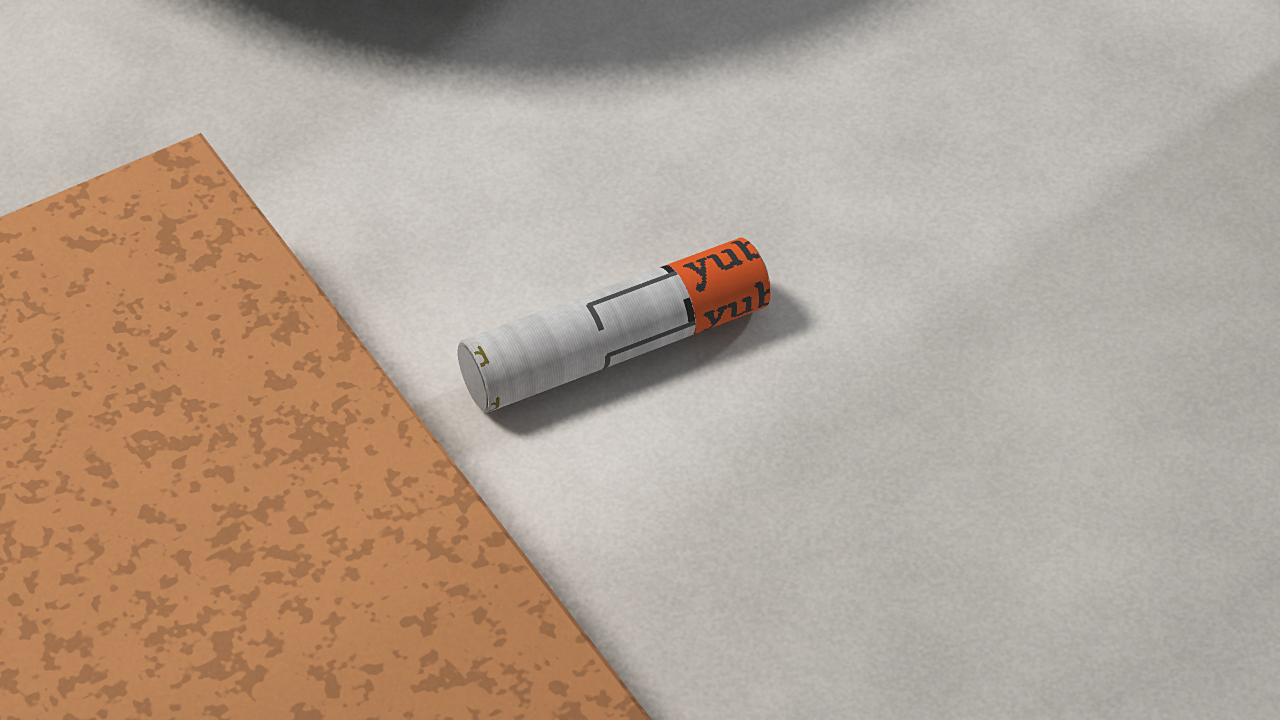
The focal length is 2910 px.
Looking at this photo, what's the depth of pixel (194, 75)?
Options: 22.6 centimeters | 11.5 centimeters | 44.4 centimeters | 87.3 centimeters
44.4 centimeters
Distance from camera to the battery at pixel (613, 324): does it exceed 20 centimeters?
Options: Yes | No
Yes
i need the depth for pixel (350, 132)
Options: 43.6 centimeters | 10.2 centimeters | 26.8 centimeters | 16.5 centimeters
43.6 centimeters
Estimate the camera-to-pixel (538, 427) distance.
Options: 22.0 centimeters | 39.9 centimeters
39.9 centimeters
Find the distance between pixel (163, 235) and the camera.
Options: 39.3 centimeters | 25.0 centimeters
39.3 centimeters
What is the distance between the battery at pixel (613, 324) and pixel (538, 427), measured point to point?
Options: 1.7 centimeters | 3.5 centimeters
1.7 centimeters
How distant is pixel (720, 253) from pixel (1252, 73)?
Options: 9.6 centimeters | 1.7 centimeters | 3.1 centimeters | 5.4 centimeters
9.6 centimeters
